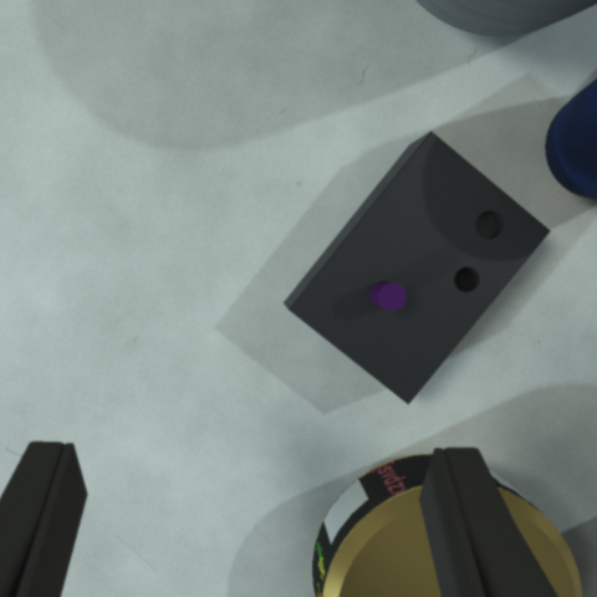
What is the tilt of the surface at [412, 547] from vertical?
~90°.
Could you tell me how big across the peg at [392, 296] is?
~0.008 m.
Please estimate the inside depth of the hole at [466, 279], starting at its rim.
~0.012 m.
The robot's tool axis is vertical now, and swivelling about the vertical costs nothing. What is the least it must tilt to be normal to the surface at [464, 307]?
~0°.
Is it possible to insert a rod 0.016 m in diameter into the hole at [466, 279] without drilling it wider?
No.
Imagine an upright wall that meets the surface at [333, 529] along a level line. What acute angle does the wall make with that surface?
~0°.
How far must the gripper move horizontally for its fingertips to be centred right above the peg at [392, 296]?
~0.051 m.
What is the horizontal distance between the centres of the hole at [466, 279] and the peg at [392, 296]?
~0.027 m.
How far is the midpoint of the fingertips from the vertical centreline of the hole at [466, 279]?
~0.077 m.
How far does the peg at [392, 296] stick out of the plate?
~0.012 m.
